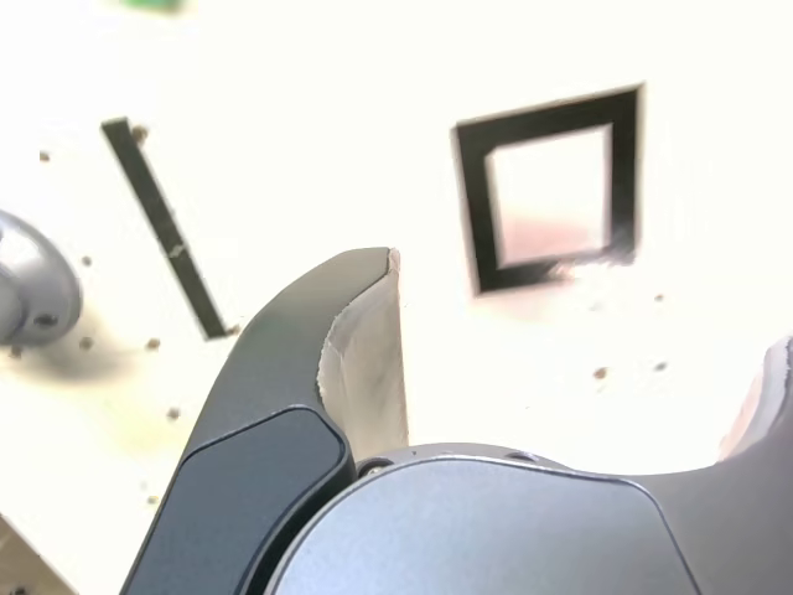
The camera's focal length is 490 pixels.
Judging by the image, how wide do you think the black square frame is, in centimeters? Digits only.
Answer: 9.3
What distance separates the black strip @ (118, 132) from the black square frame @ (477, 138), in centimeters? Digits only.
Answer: 19.8
